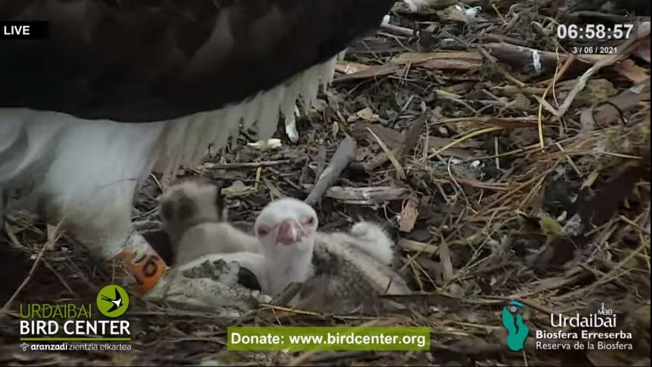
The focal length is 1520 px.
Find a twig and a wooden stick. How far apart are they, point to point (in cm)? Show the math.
Twig: at (363, 193), depth ≈ 95.8 cm
Wooden stick: at (333, 169), depth ≈ 95.8 cm
Difference across the image ≈ 2.4 cm
Depth difference = 95.8 - 95.8 = 0.0 cm
Straight-line distance = √(difference across the image² + depth difference²) = √(2.4² + 0.0²) = 2.4 cm
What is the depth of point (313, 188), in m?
0.96
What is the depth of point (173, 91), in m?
0.92
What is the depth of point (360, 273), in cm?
96.0
